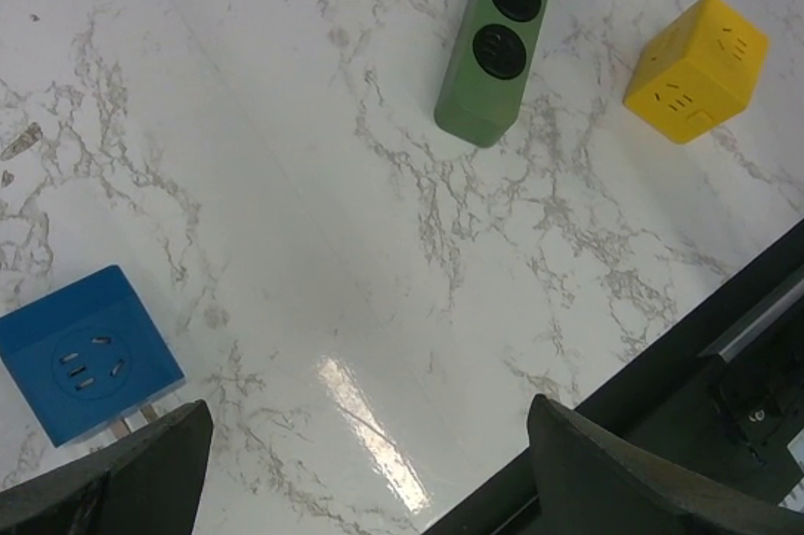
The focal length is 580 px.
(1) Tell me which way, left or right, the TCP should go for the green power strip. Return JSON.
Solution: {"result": "right"}
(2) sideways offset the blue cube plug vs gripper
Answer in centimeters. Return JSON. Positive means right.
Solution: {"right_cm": -11.9}
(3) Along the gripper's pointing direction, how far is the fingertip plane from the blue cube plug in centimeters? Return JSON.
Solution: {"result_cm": 7.1}
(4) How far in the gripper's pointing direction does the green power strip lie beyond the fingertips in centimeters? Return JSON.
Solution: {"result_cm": 27.5}
